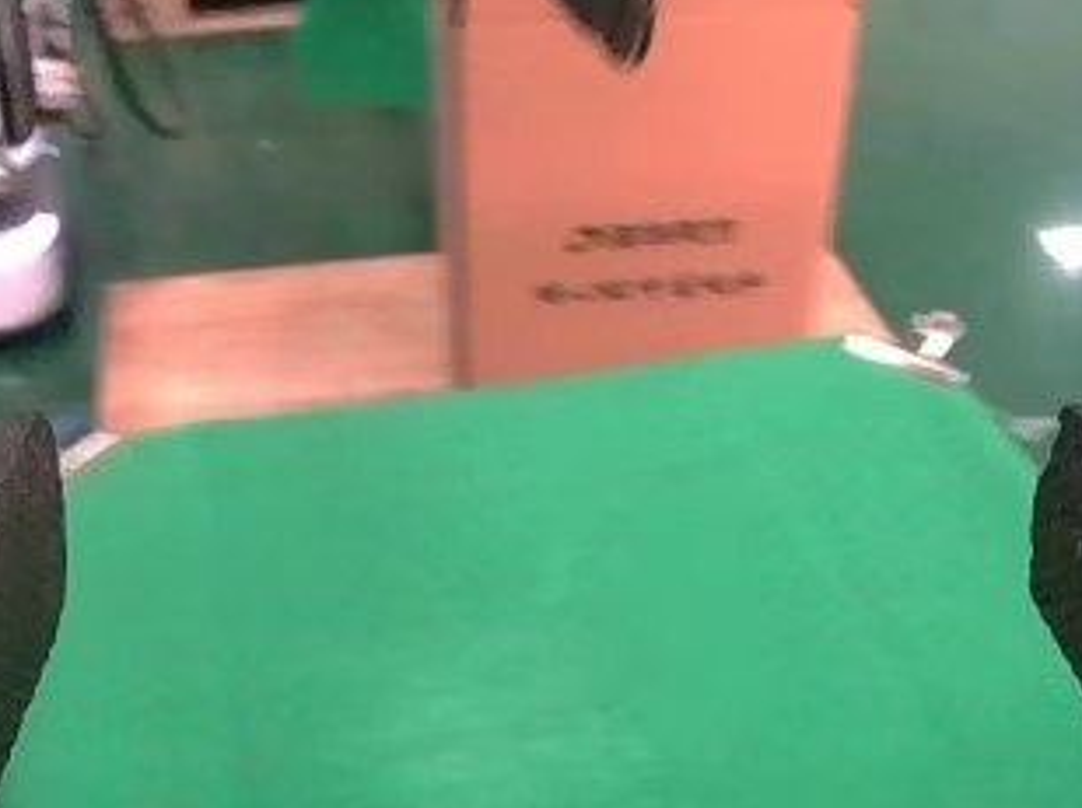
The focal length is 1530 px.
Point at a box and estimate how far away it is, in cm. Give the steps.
Position in the image: (642, 180)
Opposite edges: (439, 87), (849, 87)
Size in pixels = 849 - 439 = 410 px
Real size ≈ 41.5 cm
Distance from the camera = focal length · real size / size in pixels = 1530 · 41.5 / 410 = 154.9 cm
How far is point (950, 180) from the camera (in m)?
2.514
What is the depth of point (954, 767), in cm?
71.7
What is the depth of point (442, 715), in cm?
75.3
